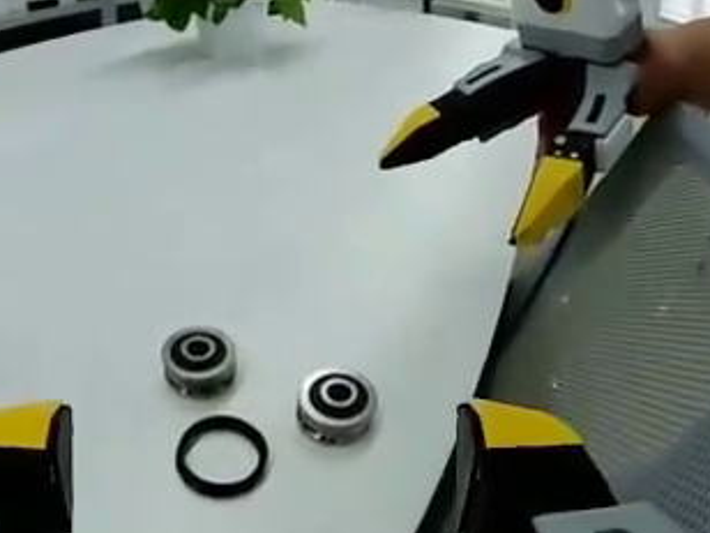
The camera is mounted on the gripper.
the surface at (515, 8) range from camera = 25.7 cm.
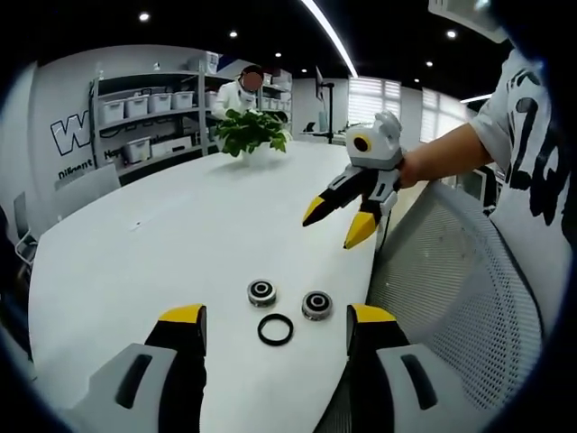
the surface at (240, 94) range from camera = 137.3 cm.
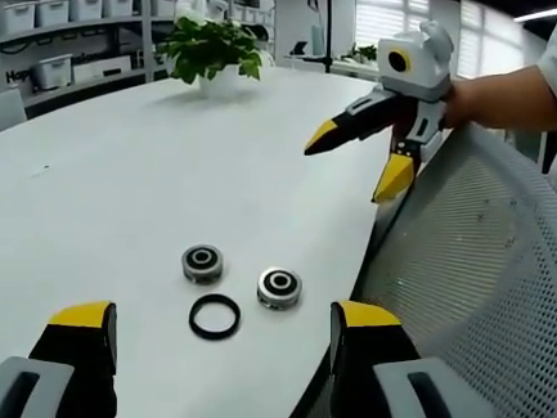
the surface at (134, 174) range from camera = 42.9 cm.
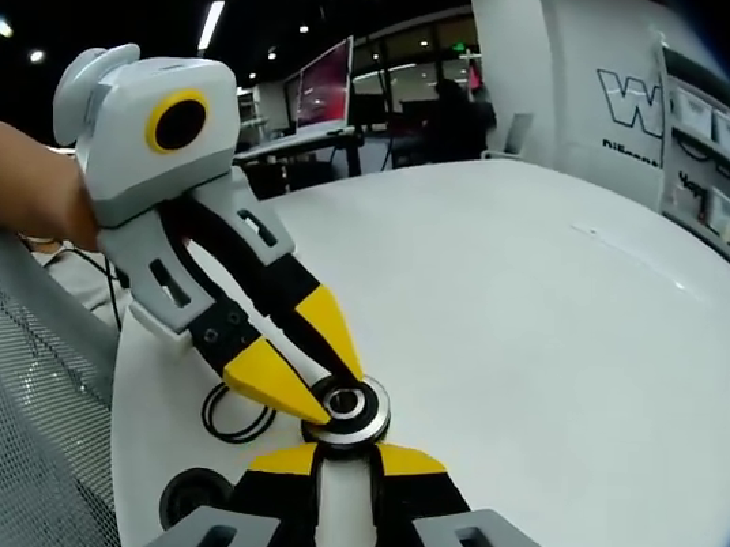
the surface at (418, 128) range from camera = 173.0 cm.
